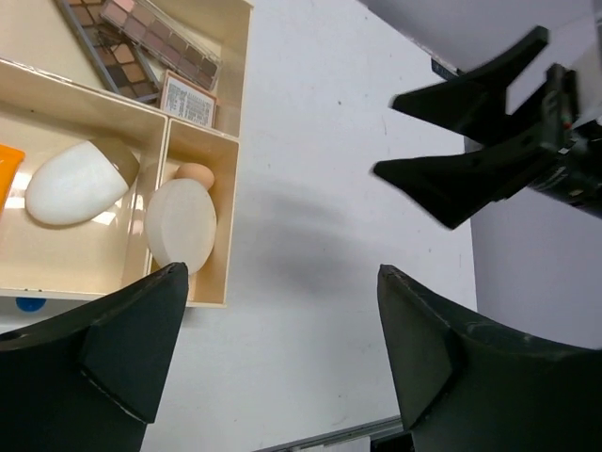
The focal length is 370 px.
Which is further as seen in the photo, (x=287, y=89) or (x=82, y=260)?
(x=287, y=89)

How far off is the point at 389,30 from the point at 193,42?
44.5 centimetres

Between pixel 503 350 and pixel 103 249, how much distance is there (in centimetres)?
35.6

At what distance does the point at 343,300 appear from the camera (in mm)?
528

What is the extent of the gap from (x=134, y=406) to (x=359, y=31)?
0.693 meters

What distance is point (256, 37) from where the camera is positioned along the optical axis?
0.500 meters

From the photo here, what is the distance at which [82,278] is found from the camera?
333mm

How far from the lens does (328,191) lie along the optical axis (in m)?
0.541

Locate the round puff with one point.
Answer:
(181, 221)

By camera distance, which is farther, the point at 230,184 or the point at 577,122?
the point at 230,184

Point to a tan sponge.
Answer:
[196,174]

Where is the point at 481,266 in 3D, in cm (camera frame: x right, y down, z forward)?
(41.6, 8.3, 81.6)

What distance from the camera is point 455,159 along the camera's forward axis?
26.6 centimetres

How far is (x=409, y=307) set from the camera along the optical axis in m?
0.107

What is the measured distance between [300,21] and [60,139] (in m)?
0.392

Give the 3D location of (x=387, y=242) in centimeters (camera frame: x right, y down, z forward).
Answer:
(15.2, 2.1, 60.5)

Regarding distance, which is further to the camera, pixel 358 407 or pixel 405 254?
pixel 405 254

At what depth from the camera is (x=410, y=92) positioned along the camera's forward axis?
0.337 meters

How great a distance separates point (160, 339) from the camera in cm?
12.2
